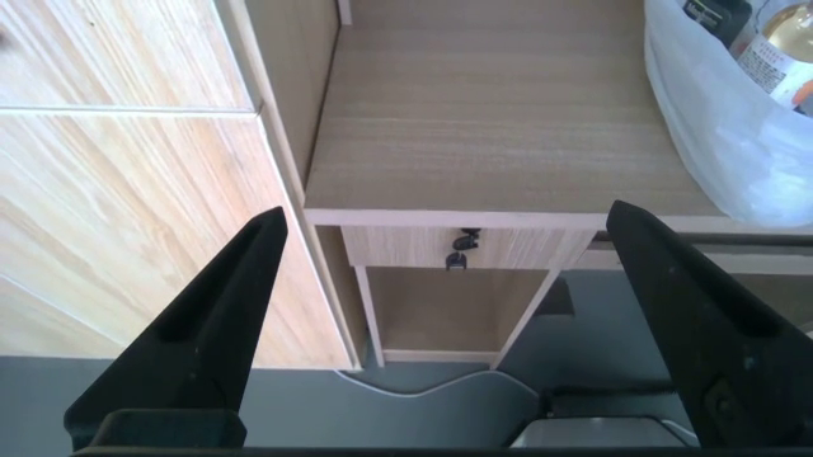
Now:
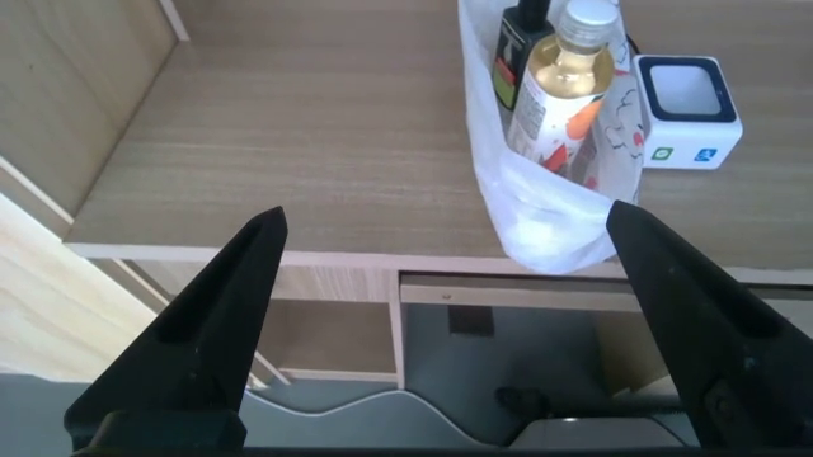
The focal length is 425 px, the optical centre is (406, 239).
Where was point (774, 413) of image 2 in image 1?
on the gripper
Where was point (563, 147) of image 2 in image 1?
hidden
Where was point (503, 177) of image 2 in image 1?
[763, 135]
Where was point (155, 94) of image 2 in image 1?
[338, 74]
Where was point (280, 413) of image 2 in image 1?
[377, 394]
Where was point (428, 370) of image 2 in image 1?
[516, 350]
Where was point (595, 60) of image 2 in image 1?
out of view
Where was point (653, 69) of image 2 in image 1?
out of view
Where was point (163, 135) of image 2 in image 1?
[360, 111]
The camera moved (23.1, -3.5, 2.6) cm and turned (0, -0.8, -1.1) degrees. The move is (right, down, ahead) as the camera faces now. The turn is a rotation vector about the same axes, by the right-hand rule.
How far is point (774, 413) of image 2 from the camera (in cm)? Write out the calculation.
In image 1: it moves with the camera, so can't triangulate
Depth by eye ~ 7.1 cm
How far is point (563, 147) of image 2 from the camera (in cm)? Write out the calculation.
In image 1: hidden, so can't triangulate
Depth by eye ~ 38.0 cm
